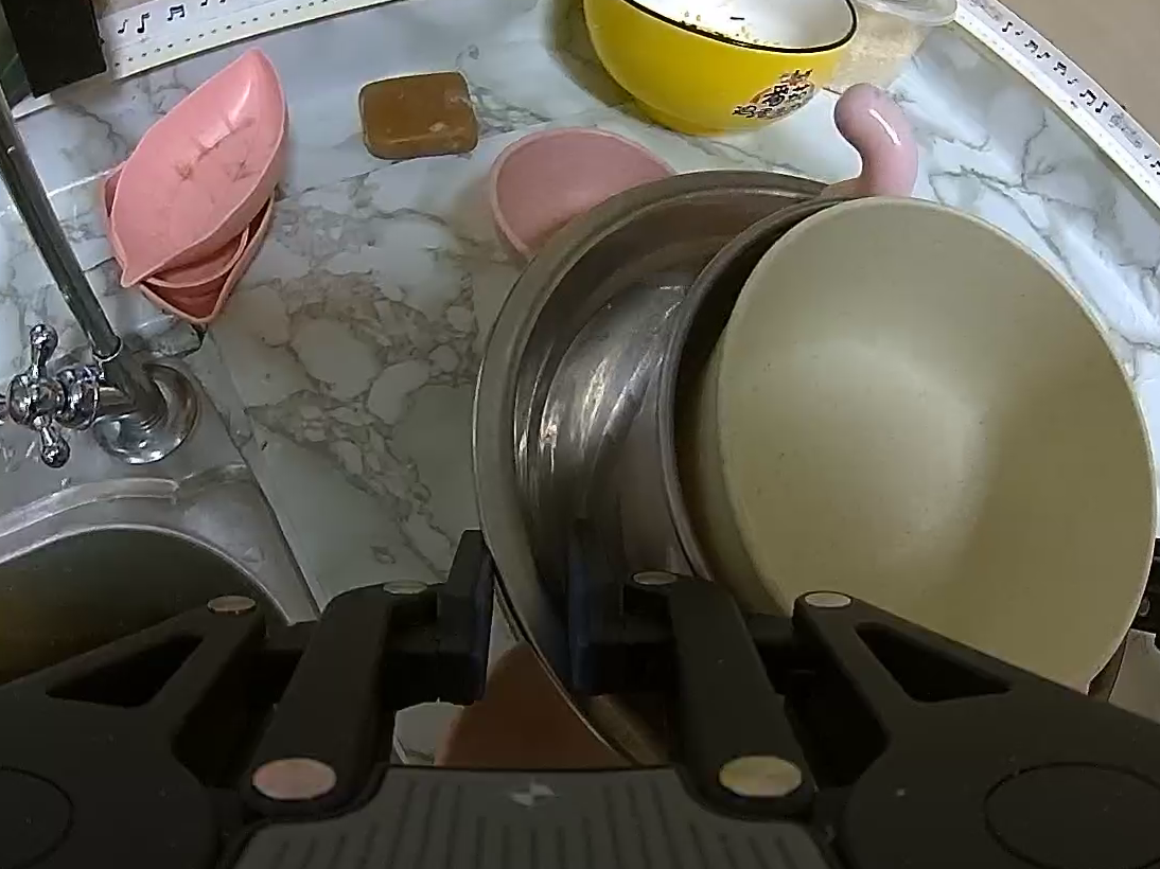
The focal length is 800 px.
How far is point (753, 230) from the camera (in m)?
0.159
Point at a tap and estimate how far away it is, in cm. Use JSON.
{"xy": [7, 157], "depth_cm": 16.5}
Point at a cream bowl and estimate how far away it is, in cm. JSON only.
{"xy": [929, 432], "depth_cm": 17.3}
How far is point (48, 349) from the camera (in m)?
0.223
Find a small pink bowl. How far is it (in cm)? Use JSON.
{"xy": [567, 177], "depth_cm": 26.6}
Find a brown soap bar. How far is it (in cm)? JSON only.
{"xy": [418, 112], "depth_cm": 34.9}
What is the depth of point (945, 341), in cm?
17.1
